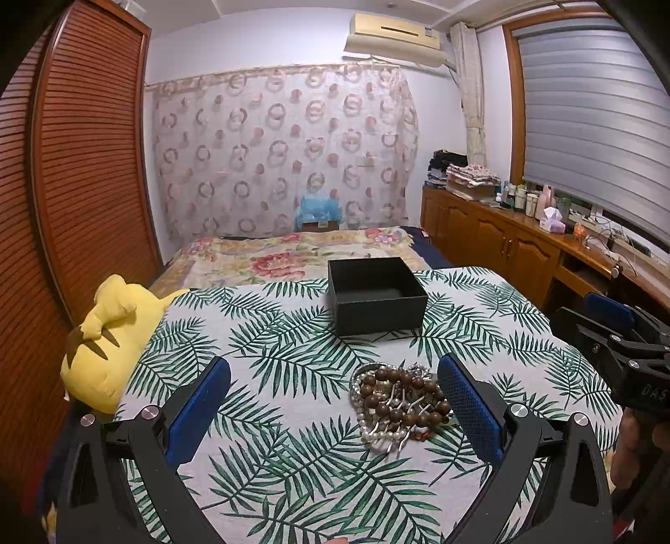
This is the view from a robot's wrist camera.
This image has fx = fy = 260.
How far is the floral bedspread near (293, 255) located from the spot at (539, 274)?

1.336 m.

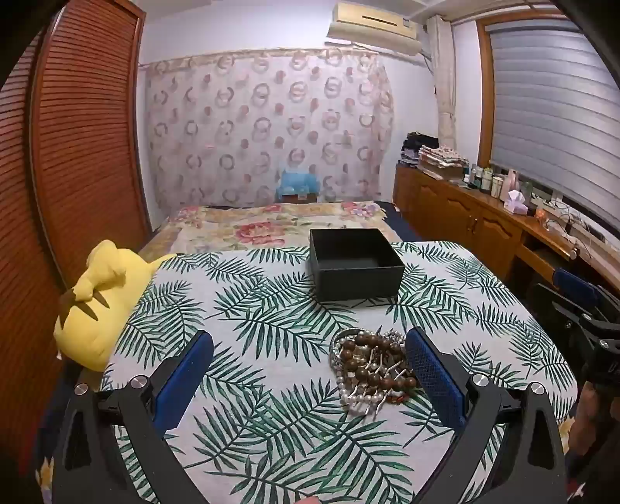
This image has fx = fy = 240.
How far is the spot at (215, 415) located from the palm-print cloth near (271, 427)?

0.059 m.

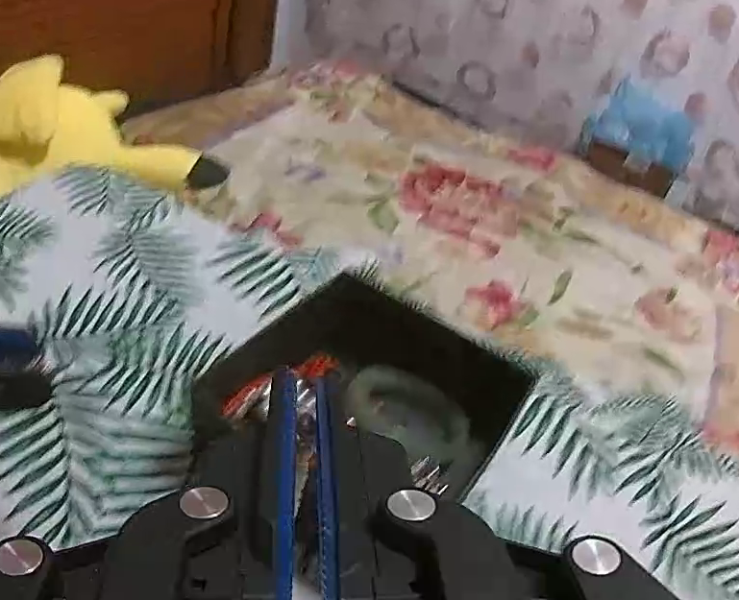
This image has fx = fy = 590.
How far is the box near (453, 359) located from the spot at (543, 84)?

1.879 m.

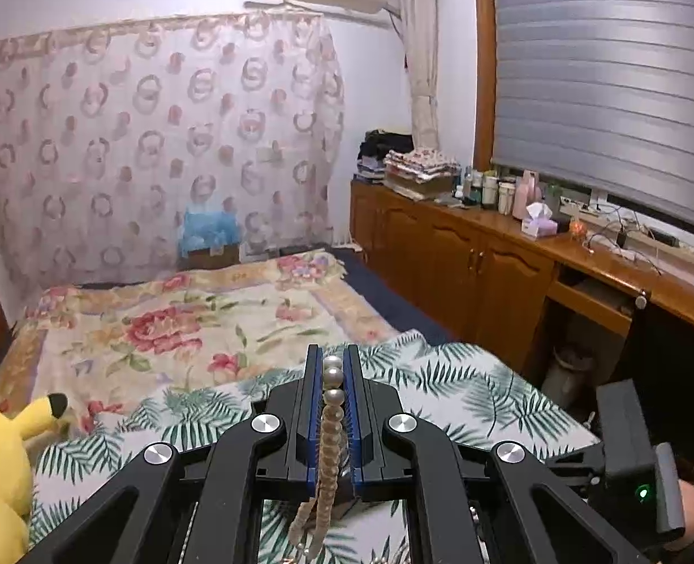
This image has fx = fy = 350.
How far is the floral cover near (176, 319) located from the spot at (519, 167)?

1.841 m.

